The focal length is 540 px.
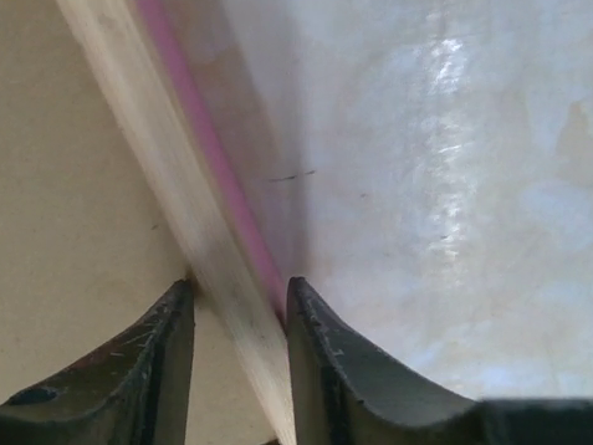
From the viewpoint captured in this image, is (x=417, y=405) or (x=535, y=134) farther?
(x=535, y=134)

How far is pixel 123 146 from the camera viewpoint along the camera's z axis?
0.451 ft

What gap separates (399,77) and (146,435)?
102mm

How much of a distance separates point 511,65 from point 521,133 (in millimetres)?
18

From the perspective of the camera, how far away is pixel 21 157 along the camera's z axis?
139 millimetres

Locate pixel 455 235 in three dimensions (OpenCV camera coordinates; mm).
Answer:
(44, 4, 153)

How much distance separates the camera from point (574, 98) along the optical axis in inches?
5.39

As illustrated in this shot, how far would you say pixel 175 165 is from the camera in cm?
13.3

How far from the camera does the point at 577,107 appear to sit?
0.138 meters

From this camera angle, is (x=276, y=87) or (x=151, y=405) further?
(x=276, y=87)

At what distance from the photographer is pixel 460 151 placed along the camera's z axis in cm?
14.3

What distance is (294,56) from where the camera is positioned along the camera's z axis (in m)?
0.132

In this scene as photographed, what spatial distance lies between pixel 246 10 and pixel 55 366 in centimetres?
12.4

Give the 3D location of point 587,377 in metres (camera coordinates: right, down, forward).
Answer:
(0.090, 0.048, 0.175)

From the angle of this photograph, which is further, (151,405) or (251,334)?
(251,334)

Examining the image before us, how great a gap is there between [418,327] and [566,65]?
82 millimetres

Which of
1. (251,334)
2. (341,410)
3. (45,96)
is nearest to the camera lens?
(341,410)

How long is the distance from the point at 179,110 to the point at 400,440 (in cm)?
10.3

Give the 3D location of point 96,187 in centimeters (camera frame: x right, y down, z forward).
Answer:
(-5.5, -1.0, 14.3)

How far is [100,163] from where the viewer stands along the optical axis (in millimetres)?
140

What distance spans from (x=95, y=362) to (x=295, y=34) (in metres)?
0.087

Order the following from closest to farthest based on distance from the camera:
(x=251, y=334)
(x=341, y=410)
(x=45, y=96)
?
(x=341, y=410) < (x=45, y=96) < (x=251, y=334)

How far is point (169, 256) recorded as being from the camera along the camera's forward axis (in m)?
0.152
